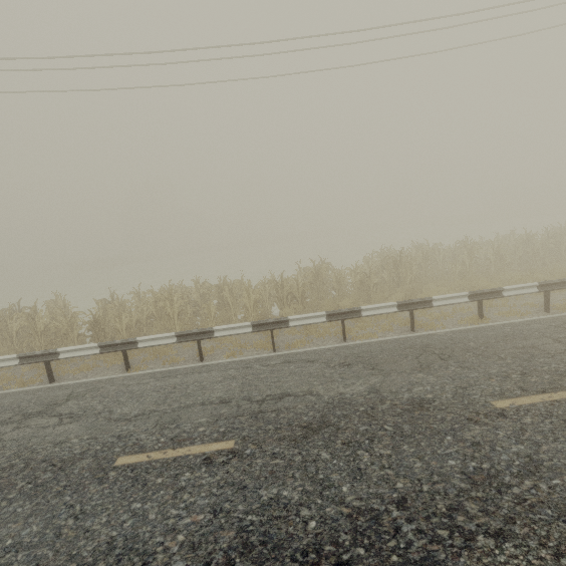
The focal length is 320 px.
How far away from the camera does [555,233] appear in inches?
588

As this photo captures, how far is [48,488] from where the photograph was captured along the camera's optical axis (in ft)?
15.0

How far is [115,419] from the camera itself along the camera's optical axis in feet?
20.1

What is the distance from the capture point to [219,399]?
6327 mm

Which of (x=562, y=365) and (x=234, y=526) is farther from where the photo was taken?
(x=562, y=365)

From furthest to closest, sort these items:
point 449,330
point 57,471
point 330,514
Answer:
1. point 449,330
2. point 57,471
3. point 330,514

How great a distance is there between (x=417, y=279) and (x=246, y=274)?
699 inches

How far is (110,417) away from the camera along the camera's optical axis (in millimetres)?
6217

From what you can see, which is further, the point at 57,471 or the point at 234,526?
the point at 57,471

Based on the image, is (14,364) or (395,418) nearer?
(395,418)

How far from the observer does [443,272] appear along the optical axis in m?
16.2

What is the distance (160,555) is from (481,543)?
3195 mm

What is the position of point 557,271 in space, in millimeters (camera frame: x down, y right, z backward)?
(-408, 9874, -11205)

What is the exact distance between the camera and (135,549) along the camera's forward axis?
11.4 feet

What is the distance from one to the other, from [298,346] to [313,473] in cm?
507

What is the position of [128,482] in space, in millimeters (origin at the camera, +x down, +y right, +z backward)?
(2706, -2080, -4456)

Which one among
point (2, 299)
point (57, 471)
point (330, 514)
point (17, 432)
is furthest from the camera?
point (2, 299)

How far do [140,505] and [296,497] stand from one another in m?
1.93

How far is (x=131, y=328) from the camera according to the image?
11470mm

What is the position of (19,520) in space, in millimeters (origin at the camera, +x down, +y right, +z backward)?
(2924, -3234, -4091)

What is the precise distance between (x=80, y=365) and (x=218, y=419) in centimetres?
620

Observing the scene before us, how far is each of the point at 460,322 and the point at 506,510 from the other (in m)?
6.70

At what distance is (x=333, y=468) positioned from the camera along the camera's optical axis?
4174mm
